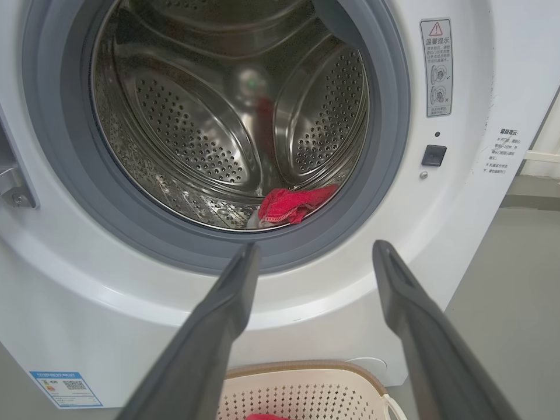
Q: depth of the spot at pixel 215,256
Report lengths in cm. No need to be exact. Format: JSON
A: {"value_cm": 36}
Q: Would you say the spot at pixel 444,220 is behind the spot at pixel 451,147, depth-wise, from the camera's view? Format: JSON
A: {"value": true}
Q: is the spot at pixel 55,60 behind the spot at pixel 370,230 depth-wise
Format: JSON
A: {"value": false}
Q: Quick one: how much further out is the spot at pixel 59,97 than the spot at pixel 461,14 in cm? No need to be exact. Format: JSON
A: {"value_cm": 6}
